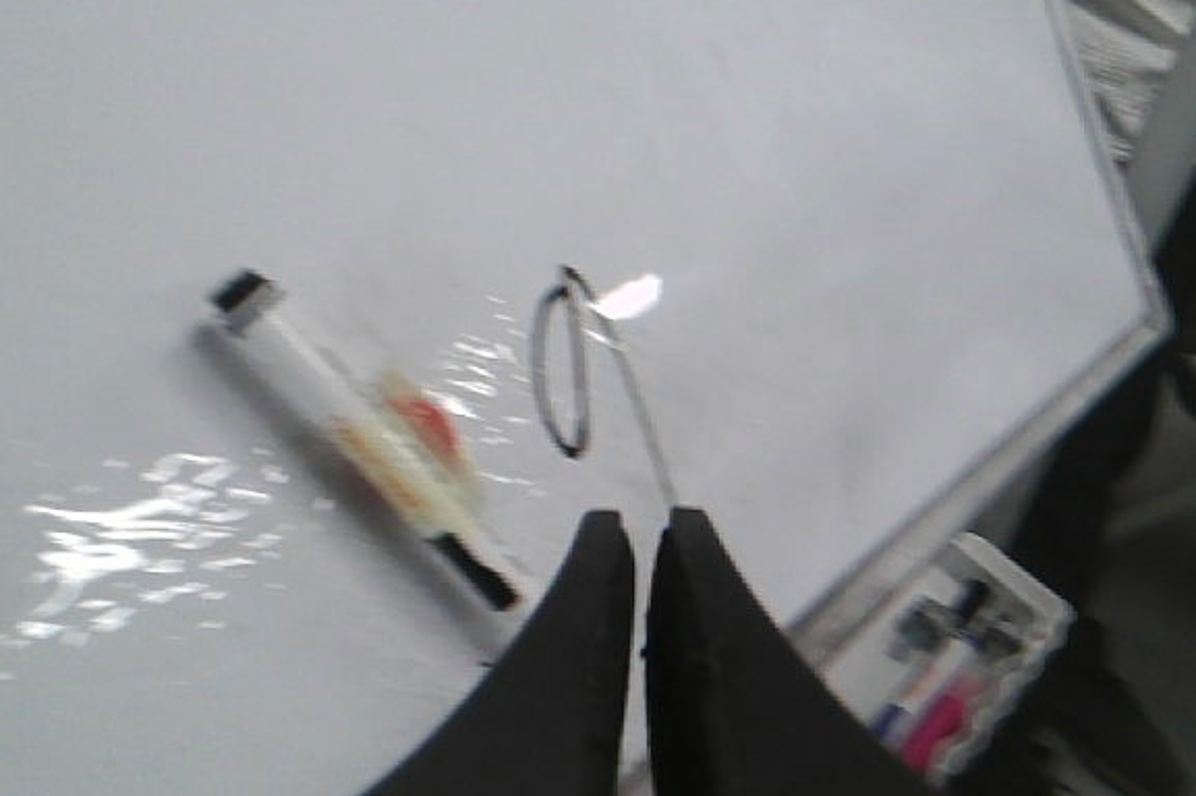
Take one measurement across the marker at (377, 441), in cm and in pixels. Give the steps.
True size ≈ 13.0 cm
Edges: (225, 286), (527, 594)
Apparent size = √((527 - 225)² + (594 - 286)²) = 431 px
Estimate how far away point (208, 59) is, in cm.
28.5
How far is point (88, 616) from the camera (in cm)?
25.0
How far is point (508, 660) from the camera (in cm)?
8.1
